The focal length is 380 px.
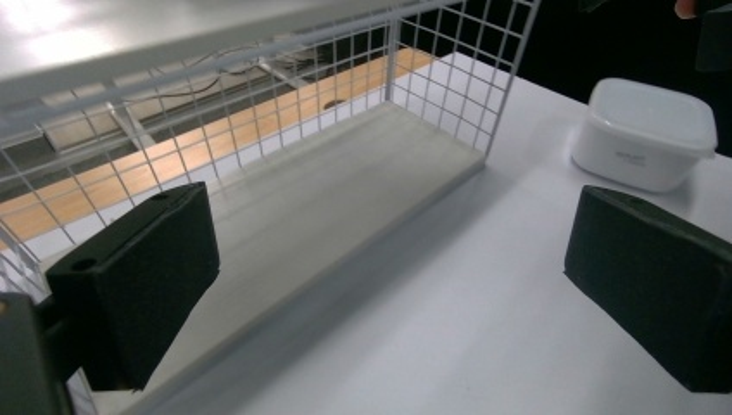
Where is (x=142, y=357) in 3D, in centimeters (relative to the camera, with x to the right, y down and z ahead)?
(-4.0, 2.7, 6.7)

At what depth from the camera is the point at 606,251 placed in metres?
0.068

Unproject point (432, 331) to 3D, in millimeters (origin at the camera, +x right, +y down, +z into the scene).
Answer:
(49, 91, 277)

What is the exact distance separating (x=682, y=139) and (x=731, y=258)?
39.8cm

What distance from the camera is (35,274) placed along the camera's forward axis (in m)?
0.272

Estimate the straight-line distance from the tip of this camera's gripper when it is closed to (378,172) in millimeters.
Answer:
274

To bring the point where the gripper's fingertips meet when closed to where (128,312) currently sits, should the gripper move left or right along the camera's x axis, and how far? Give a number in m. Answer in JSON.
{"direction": "left", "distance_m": 0.045}

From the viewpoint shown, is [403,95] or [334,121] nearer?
[334,121]

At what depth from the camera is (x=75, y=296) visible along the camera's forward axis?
0.058 meters

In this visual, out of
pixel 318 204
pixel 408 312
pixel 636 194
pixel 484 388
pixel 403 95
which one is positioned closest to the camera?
pixel 484 388

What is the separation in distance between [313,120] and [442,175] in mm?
176

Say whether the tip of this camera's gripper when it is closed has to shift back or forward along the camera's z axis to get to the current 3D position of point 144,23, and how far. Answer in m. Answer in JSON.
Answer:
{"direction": "forward", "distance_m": 0.036}

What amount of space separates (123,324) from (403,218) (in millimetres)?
290

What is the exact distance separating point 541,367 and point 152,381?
0.838 ft

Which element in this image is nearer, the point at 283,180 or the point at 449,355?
the point at 449,355

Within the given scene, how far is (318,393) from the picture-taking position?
0.793 ft

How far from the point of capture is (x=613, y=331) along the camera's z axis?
0.925 ft

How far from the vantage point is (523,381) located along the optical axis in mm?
253

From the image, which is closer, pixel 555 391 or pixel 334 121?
pixel 555 391

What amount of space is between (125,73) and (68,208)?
1.004 feet

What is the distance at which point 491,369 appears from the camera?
0.258 metres

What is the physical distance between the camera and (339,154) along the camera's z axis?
0.396m

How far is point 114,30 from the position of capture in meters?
0.138

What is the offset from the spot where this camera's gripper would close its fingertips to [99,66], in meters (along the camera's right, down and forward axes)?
(-0.094, -0.042, 0.016)

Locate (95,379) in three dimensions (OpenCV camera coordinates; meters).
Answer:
(-0.046, 0.029, 0.063)

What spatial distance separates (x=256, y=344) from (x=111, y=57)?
7.93 inches

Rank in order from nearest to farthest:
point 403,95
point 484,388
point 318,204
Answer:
point 484,388, point 318,204, point 403,95
